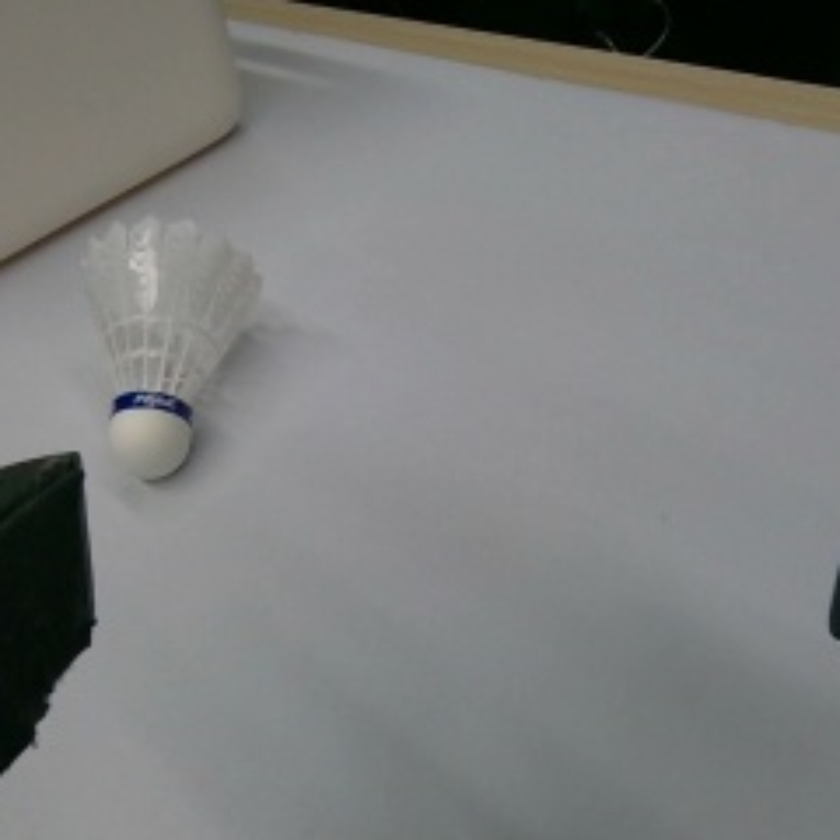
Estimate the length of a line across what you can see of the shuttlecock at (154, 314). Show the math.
Actual size ≈ 6.6 cm
Edges: (112, 410), (194, 225)
Apparent size = √((194 - 112)² + (410 - 225)²) = 202 px
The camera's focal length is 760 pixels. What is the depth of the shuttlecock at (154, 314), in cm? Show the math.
Depth = focal length × actual size / apparent size = 760 × 6.6 / 202 = 24.8 cm
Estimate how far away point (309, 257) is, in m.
0.326
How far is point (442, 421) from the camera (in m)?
0.247
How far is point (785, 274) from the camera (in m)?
0.275
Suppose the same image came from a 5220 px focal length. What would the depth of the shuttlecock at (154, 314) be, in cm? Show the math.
Depth = focal length × actual size / apparent size = 5220 × 6.6 / 202 = 170.6 cm
